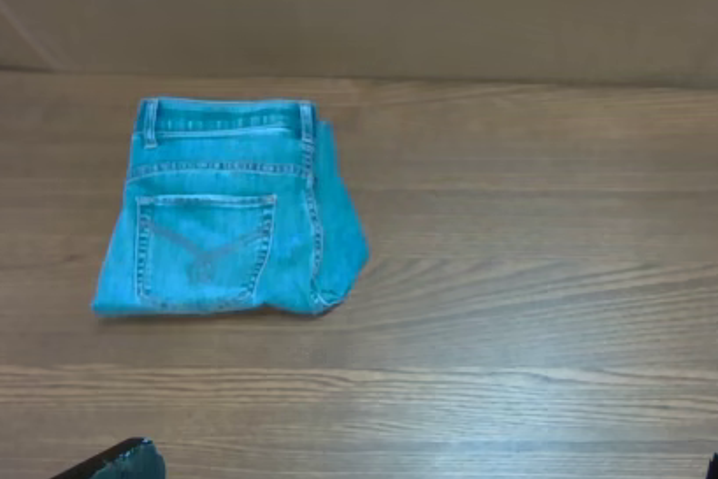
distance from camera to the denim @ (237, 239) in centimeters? 57.4 centimetres.
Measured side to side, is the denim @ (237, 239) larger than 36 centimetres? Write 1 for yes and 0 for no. 0
